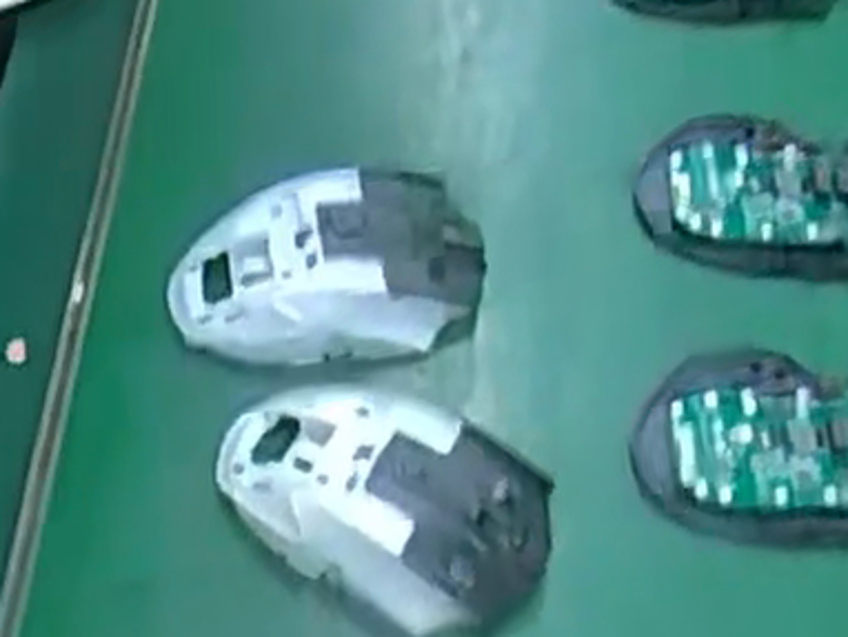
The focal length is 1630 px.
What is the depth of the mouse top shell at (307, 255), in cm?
61.1
